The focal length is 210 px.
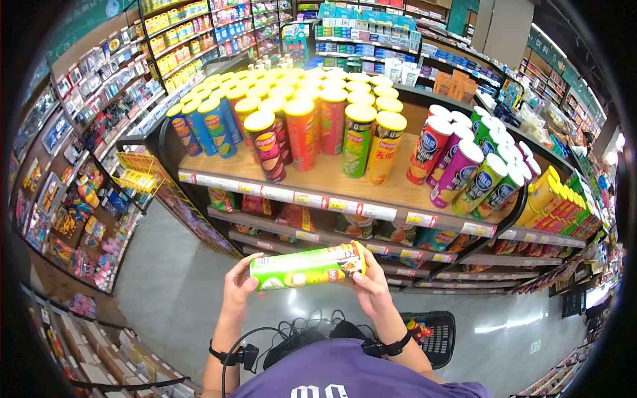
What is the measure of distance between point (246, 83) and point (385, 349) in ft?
2.72

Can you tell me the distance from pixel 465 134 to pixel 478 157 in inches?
3.30

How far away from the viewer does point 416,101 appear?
82.0cm

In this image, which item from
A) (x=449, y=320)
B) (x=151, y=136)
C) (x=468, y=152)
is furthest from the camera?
(x=449, y=320)

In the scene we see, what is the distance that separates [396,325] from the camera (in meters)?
0.34

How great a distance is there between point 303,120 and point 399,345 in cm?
56.9

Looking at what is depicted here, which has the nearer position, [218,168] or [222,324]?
[222,324]

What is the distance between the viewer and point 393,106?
1.496 ft

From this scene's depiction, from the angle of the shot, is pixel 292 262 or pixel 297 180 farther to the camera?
pixel 297 180

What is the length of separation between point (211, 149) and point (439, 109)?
28.75 inches

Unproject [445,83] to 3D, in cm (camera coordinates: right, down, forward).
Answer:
(59.7, -54.5, 72.7)

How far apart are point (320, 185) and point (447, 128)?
0.38 m

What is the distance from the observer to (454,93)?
0.77m

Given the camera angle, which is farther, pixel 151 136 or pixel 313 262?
pixel 151 136

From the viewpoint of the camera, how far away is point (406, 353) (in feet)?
1.04

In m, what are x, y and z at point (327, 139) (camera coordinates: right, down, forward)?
(0.022, -0.170, 0.590)

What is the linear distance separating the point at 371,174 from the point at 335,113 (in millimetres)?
191

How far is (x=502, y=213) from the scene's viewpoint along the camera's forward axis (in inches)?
20.25

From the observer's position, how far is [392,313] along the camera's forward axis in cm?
34.4

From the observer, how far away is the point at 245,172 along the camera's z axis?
1.991 ft

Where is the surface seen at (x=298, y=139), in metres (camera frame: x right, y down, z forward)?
(-0.055, -0.146, 0.496)

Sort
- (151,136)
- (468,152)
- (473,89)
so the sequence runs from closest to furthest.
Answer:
(468,152), (151,136), (473,89)

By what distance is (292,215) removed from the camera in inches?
29.80
